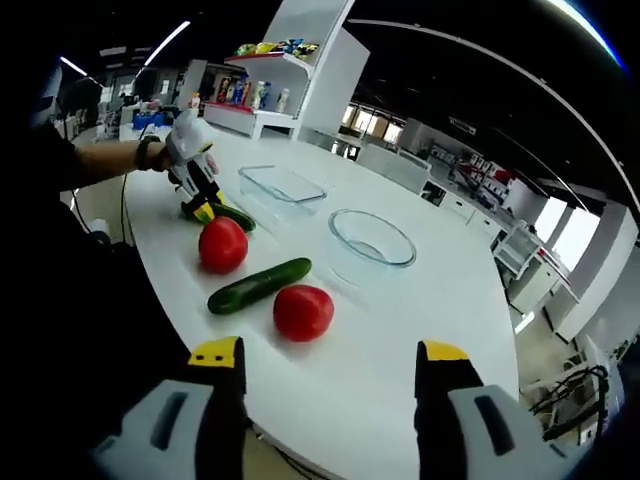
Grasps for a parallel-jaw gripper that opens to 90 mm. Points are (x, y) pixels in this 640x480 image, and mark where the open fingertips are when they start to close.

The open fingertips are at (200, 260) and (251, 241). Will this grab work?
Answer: Yes

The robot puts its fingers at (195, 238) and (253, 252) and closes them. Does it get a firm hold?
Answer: Yes

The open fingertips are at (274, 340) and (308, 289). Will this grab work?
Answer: Yes

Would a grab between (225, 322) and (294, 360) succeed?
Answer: No

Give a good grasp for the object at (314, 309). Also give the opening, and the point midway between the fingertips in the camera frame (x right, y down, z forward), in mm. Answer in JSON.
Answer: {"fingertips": [[265, 305], [336, 323]], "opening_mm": 84, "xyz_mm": [-37, 84, 224]}

